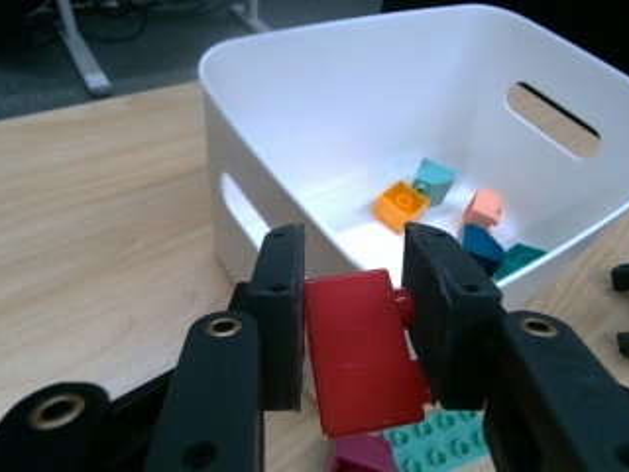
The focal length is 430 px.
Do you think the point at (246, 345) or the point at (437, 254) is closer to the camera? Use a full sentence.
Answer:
From the camera's viewpoint, the closer of the point at (246, 345) and the point at (437, 254) is the point at (246, 345).
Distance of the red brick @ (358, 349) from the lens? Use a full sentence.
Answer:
The image puts the red brick @ (358, 349) at a depth of 3.5 in.
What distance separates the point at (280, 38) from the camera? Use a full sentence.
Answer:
The range from the camera to the point at (280, 38) is 9.4 in.
